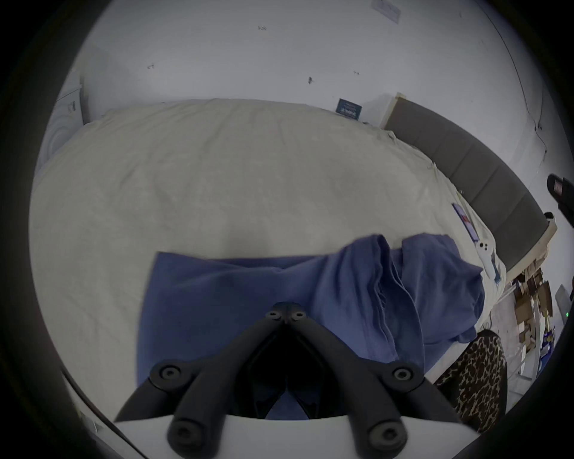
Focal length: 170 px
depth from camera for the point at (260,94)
I'd say 769 millimetres.
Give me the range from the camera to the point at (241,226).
Around 177 millimetres.
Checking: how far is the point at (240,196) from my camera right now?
Maybe 205 millimetres.
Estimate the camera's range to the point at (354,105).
Looks like 871 millimetres.
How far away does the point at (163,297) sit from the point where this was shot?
102 millimetres, roughly.
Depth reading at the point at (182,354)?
81 millimetres, roughly.
